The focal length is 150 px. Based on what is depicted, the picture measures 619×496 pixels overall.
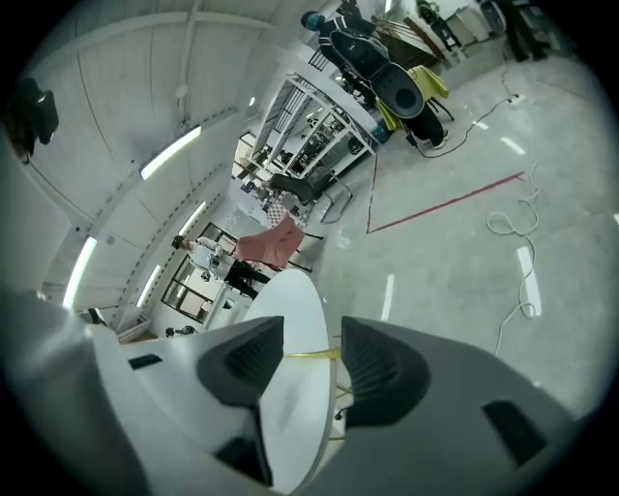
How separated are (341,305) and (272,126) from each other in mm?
3376

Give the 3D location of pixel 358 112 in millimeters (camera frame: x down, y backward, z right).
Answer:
(-2164, -1852, 795)

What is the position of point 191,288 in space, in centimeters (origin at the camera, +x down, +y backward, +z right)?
(146.4, -398.5, -394.2)

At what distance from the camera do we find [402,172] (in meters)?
1.175

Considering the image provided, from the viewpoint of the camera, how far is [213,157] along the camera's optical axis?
2.894m

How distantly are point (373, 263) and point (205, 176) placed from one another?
14.217ft

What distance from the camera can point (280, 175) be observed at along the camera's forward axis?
150.6 cm

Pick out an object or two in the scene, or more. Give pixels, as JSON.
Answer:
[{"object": "spoon", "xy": [314, 356]}]

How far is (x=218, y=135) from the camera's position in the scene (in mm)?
2423

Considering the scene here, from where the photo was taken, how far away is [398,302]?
661 mm

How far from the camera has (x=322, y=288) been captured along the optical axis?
4.252 feet

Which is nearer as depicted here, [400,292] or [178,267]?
[400,292]

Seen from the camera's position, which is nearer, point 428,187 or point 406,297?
point 406,297

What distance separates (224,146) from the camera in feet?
9.928

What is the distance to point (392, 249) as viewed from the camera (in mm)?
891

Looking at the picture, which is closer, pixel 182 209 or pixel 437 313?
pixel 437 313

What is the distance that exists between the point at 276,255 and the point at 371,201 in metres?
1.132

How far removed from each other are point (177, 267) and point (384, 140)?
6356 mm
